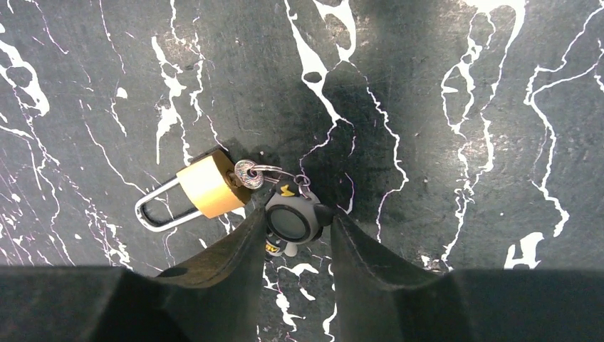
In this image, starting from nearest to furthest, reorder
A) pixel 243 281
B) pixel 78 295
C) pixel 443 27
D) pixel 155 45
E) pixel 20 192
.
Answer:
pixel 78 295, pixel 243 281, pixel 443 27, pixel 155 45, pixel 20 192

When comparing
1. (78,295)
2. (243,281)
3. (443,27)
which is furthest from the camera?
(443,27)

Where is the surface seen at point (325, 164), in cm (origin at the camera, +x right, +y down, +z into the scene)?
(1.1, -0.5, 14.3)

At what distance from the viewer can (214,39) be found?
129 mm

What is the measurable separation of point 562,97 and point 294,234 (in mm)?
114

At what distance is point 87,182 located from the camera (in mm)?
187

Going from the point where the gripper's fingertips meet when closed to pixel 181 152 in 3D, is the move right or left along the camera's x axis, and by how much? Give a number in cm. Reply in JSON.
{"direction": "left", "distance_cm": 5.5}

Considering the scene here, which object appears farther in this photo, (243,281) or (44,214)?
(44,214)

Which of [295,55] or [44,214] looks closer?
[295,55]

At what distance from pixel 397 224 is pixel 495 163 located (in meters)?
0.050

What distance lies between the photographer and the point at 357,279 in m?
0.073

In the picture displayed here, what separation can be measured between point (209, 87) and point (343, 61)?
0.061 meters

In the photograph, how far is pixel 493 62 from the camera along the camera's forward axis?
109 millimetres

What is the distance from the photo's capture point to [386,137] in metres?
0.131

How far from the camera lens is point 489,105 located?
4.54 inches

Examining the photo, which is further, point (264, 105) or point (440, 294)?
point (264, 105)

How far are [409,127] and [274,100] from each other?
5.8cm

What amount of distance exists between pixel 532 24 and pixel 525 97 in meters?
0.024

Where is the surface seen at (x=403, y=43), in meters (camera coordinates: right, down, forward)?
(0.037, -0.048, 0.113)

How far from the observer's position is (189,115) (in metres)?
0.149

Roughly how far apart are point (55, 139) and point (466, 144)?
0.709 ft

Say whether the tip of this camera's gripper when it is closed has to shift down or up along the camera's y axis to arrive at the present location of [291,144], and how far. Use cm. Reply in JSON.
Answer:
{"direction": "up", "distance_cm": 3.1}

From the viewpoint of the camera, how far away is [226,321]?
0.068 metres

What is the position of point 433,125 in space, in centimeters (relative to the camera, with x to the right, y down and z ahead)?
(5.3, -2.0, 12.4)

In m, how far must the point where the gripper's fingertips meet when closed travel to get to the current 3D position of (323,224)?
0.022

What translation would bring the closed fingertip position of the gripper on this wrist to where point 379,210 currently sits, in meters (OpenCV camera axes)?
(0.045, 0.000, -0.001)

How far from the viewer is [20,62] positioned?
158 millimetres
